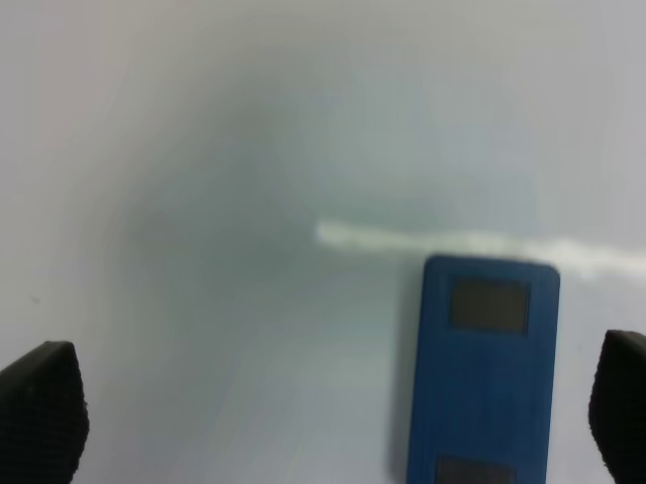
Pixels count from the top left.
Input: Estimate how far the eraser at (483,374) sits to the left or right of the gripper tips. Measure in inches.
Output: 2.4 in right.
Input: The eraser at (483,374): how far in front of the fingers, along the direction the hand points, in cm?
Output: Approx. 10.9 cm.
